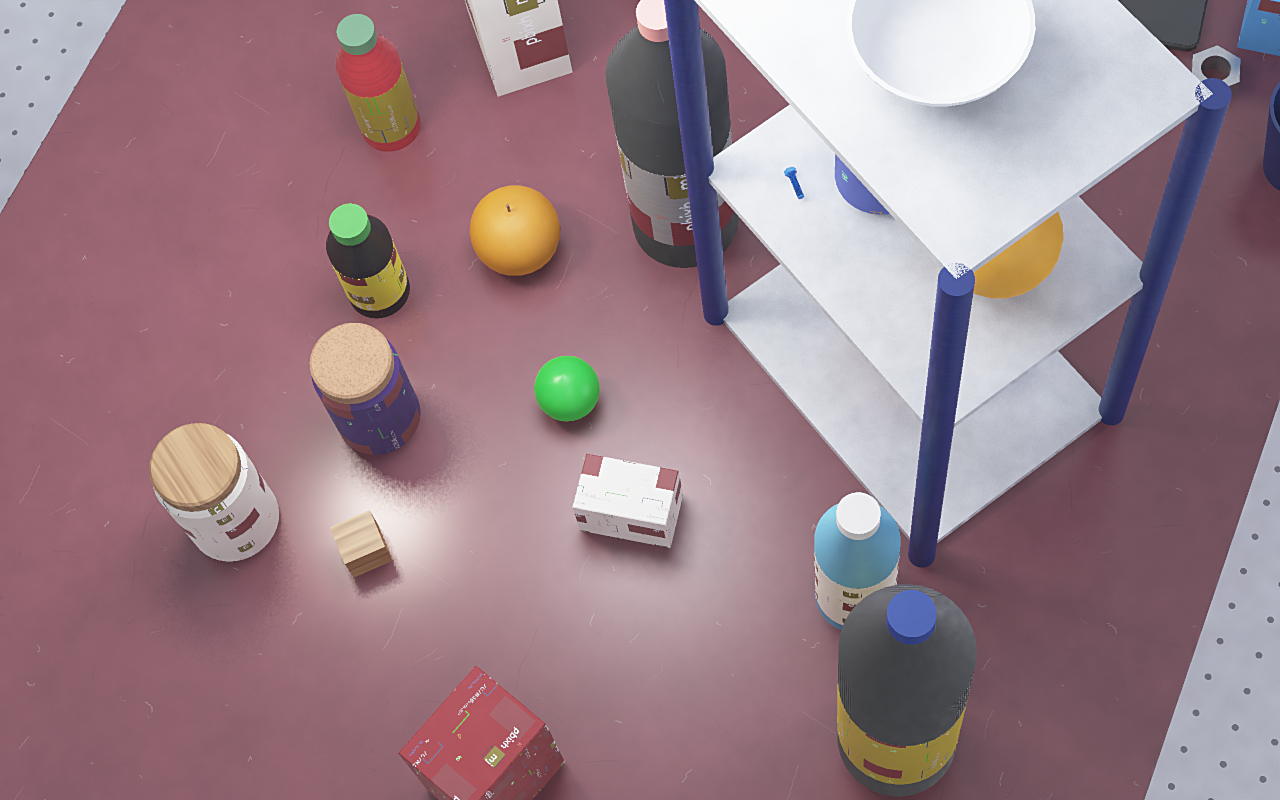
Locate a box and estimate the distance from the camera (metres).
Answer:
(628,500), 1.602 metres

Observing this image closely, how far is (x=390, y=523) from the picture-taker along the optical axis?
5.473 ft

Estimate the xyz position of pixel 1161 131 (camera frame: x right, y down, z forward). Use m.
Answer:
(0.298, -0.154, 1.209)

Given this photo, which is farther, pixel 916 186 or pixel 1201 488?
pixel 1201 488

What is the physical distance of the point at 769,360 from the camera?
1688mm

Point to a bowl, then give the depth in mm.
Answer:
(940,46), 1238 mm

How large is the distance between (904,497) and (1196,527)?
222 mm

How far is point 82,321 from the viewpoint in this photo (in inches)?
69.33

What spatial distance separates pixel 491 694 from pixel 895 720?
0.984 feet

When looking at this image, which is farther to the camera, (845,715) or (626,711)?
(626,711)

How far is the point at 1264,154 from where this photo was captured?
170.8 cm

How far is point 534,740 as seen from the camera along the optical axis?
1478 mm

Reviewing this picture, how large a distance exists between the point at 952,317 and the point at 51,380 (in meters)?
0.854

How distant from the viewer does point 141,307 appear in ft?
5.779

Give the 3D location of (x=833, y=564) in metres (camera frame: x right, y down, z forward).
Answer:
(0.136, 0.115, 1.484)

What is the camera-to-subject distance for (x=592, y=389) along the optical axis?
1657mm

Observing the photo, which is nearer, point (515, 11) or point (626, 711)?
point (626, 711)

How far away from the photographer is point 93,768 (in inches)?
63.39

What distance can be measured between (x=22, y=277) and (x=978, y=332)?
831 millimetres
